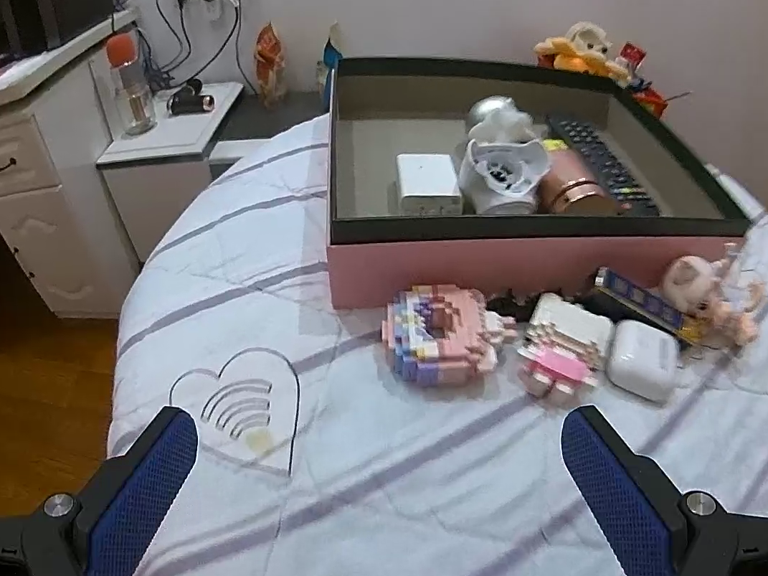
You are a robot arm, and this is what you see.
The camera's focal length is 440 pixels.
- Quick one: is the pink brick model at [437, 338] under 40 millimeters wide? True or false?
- False.
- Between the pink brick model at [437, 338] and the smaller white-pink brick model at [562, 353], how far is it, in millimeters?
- My estimate is 62 millimeters.
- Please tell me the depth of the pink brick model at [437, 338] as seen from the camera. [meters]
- That's 0.20 meters.
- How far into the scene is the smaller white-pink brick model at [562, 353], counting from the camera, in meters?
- About 0.20 meters.
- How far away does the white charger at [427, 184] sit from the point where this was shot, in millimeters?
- That's 273 millimeters.
